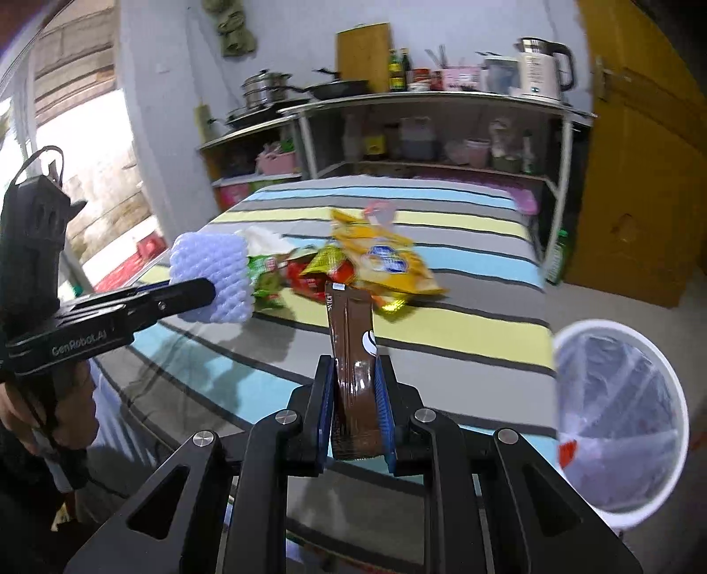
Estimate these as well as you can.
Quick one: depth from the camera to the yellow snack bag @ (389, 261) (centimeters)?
24.2
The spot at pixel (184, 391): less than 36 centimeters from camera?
Yes.
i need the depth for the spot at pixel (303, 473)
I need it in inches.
2.5
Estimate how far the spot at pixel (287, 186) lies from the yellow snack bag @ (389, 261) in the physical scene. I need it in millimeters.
454
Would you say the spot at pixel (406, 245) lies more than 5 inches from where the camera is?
Yes.
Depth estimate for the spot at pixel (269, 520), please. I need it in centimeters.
4.1
